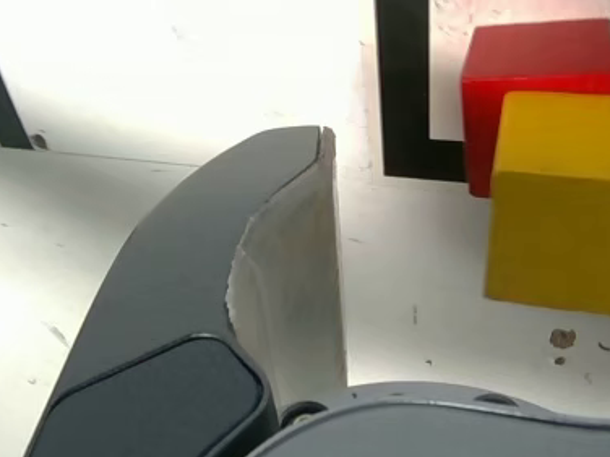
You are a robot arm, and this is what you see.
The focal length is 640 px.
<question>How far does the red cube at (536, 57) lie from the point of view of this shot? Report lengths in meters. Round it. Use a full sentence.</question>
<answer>The red cube at (536, 57) appears at a camera distance of 0.17 meters.</answer>
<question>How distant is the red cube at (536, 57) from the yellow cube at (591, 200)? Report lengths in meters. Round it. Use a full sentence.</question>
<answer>Measured in 3D, the distance from the yellow cube at (591, 200) to the red cube at (536, 57) is 0.06 meters.</answer>
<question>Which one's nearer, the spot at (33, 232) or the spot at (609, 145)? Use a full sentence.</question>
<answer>Of the spot at (33, 232) and the spot at (609, 145), nearest the camera position is the spot at (609, 145).</answer>
